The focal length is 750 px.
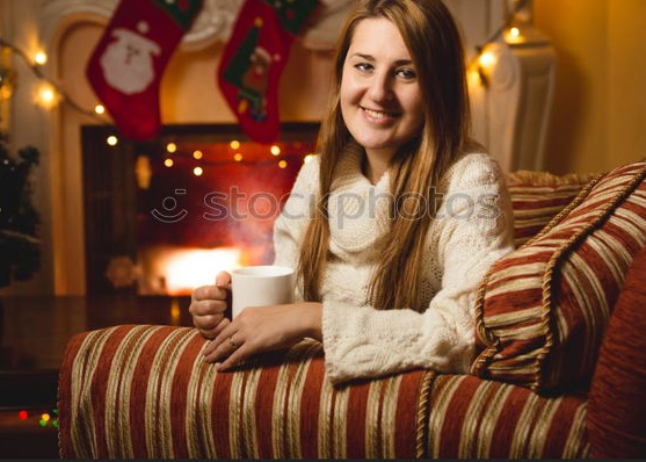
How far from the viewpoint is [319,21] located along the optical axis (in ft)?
9.66

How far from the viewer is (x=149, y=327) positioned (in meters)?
1.18

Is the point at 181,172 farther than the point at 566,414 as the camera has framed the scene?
Yes

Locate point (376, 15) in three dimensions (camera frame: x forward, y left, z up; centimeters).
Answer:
(138, -10, 40)

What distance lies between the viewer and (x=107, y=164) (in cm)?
321

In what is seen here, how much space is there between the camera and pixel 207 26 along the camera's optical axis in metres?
2.91

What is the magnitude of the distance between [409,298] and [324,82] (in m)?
1.96

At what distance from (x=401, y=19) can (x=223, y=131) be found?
1970 mm

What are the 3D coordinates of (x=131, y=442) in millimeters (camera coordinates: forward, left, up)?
(1092, 277, -306)

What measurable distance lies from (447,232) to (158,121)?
74.7 inches

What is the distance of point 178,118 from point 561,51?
167 centimetres

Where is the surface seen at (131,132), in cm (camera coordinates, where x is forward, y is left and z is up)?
(291, 75, 38)

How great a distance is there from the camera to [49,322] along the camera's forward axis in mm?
2243

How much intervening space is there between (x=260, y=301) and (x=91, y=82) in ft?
6.64

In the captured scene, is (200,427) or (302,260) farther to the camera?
(302,260)

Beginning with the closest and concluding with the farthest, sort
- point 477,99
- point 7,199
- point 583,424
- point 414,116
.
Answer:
point 583,424, point 414,116, point 7,199, point 477,99

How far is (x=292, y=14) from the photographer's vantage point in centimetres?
288

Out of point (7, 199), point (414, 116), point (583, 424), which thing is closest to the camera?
point (583, 424)

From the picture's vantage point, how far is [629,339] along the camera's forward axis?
2.98 feet

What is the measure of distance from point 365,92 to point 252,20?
161cm

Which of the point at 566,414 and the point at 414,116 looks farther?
the point at 414,116

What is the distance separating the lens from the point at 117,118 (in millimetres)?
2891

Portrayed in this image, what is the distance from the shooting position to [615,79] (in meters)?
3.13
